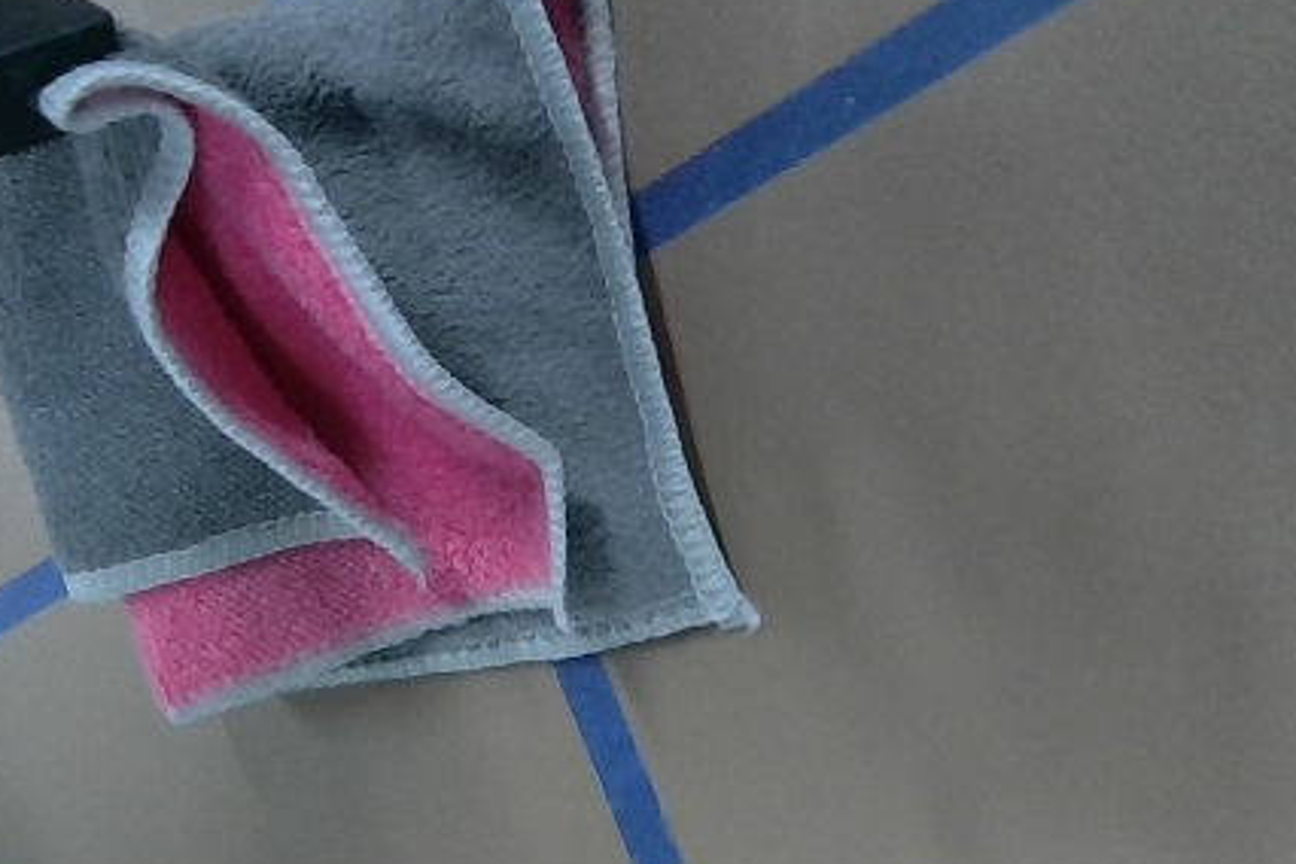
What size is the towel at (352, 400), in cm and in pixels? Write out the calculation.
Physical span ≈ 12.2 cm
Endpoints: (260, 11), (418, 674)
Apparent span = sqrt((418 - 260)^2 + (674 - 11)^2) = 682 px
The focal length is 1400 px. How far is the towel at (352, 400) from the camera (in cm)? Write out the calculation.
Depth = focal length * physical span / apparent span = 1400 * 12.2 / 682 = 25.0 cm
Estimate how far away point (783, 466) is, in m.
0.223
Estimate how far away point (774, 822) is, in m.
0.227
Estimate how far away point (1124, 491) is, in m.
0.196
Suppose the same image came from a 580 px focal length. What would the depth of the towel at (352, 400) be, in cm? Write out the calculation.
Depth = focal length * physical span / apparent span = 580 * 12.2 / 682 = 10.4 cm
